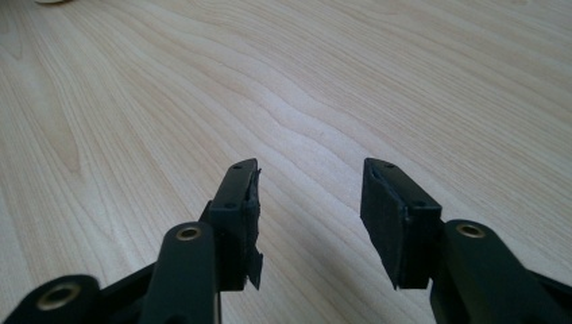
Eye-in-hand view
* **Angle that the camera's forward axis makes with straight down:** 31 deg
